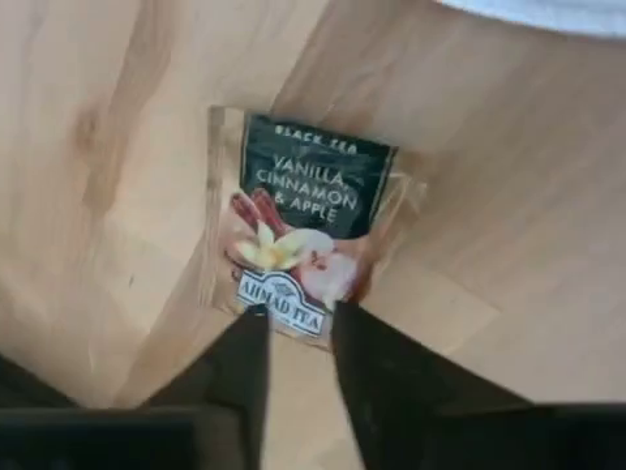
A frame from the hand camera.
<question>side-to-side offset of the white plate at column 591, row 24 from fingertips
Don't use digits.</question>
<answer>Right: sixty-two millimetres</answer>
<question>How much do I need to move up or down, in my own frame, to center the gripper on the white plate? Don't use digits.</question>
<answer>Up: sixty-eight millimetres</answer>
